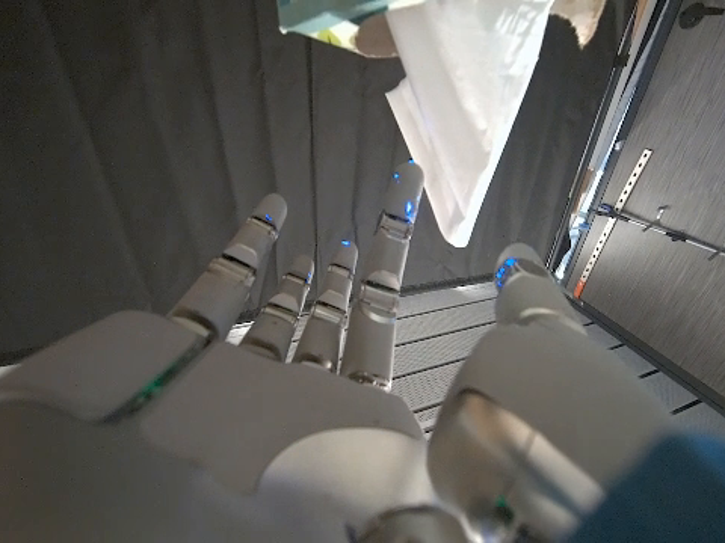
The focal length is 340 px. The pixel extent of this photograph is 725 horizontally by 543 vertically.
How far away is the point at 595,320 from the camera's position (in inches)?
79.97

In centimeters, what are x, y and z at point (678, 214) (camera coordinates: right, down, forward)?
(150.2, -24.6, 159.9)

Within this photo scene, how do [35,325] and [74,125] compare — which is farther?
[35,325]

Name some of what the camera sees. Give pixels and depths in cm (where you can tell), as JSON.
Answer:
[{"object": "white tissue", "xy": [472, 91]}, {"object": "dark curtain", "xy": [73, 166], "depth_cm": 57.4}]

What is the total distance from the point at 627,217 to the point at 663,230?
0.610ft

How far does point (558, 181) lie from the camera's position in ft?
3.152

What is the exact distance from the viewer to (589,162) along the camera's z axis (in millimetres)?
968

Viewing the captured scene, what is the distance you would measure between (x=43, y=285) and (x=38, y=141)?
249mm

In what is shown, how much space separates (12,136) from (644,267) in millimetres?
2377

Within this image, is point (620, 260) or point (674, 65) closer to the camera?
point (674, 65)

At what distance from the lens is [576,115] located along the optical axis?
0.881m

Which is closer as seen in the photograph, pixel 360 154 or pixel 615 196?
pixel 360 154

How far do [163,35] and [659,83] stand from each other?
2.087 metres

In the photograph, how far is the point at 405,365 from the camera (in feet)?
5.661

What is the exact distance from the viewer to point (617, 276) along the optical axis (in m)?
1.914

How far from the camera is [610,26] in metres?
0.805

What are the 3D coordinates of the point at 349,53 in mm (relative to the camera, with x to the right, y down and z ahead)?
(-23, -375, 644)

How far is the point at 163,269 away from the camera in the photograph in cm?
69.7
